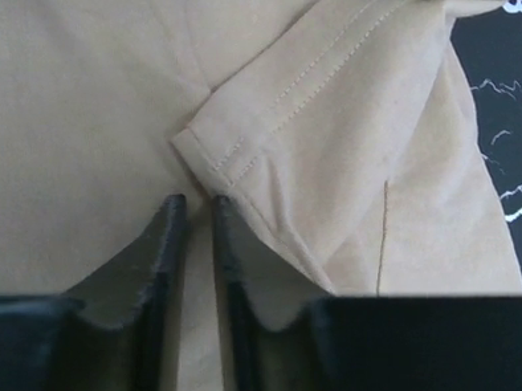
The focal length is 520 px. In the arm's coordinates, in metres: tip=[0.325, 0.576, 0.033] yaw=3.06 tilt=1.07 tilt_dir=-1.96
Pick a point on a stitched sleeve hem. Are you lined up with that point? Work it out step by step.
Stitched sleeve hem: at (304, 102)
Going straight down, the gripper lands at: (183, 208)
Gap right in the image ≈ 0.037 m
Gap up in the image ≈ 0.033 m
Image right, in the arm's axes = (cos(yaw), sin(yaw)) = (cos(3.06), sin(3.06)) = (-0.997, 0.082)
Image up, in the arm's axes = (-sin(yaw), cos(yaw)) = (-0.082, -0.997)
Move = gap right × image right + gap up × image up = 0.037 × (-0.997, 0.082) + 0.033 × (-0.082, -0.997) = (-0.040, -0.030) m
New position = tip + move = (0.325, 0.576) + (-0.040, -0.030) = (0.285, 0.546) m
Distance to move = √((-0.040)² + (-0.030)²) = 0.050 m
Lined up (within 0.02 m)? 0.050 ≥ 0.02, so no
